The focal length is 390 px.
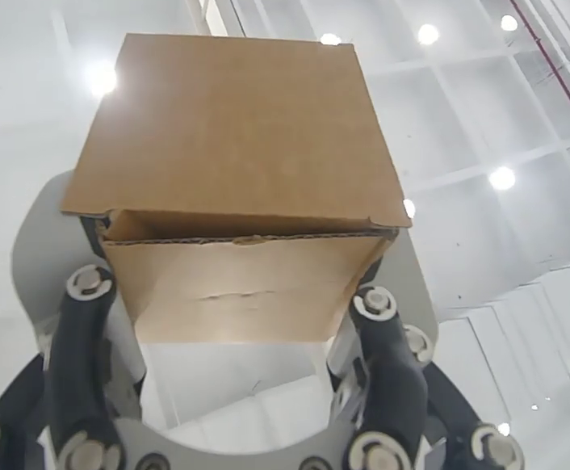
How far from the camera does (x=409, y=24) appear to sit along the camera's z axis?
694.5 centimetres

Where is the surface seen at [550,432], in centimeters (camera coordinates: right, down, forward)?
(387.7, 288.9, 613.2)

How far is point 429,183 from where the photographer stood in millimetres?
6512

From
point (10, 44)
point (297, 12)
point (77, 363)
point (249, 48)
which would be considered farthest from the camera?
point (297, 12)

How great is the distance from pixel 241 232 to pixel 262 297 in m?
0.03

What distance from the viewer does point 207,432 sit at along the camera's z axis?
5726 millimetres

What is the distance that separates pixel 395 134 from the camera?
6618mm

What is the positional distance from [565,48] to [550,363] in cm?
584.1

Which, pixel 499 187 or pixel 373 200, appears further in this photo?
pixel 499 187

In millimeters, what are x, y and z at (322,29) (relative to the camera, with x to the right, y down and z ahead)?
(677, -3587, 6584)

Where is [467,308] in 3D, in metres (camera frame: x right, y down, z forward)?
(2.839, 1.136, 6.506)

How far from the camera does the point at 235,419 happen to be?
5.77 m

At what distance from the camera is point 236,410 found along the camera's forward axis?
19.483ft

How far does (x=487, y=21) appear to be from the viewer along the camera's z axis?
24.595ft

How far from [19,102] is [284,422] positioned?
5.96m

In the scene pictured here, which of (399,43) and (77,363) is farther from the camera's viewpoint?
(399,43)

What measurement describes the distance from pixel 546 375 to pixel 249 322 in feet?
25.16

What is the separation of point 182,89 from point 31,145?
641.4 centimetres

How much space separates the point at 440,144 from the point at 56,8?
264.81 inches

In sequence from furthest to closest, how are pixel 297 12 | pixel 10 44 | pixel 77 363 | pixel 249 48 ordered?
1. pixel 297 12
2. pixel 10 44
3. pixel 249 48
4. pixel 77 363

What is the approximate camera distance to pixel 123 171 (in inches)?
3.54

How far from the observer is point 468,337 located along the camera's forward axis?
20.046 feet

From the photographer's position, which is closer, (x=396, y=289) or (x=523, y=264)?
(x=396, y=289)
